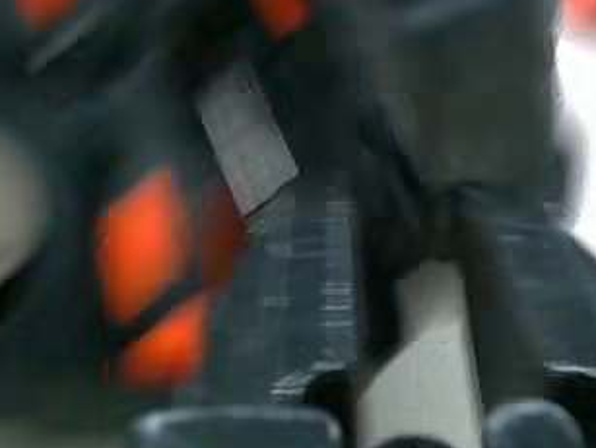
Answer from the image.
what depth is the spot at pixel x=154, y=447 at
2.6in

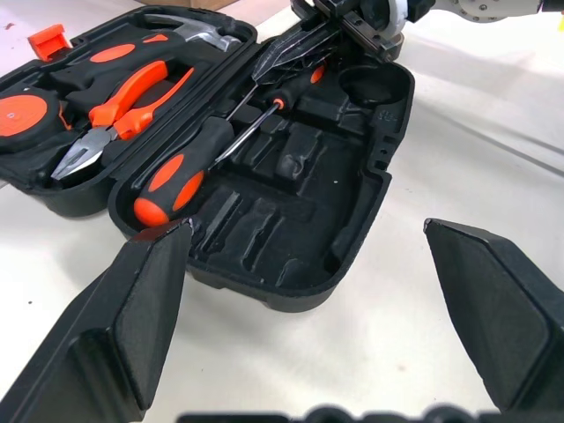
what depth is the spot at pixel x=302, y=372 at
6.2in

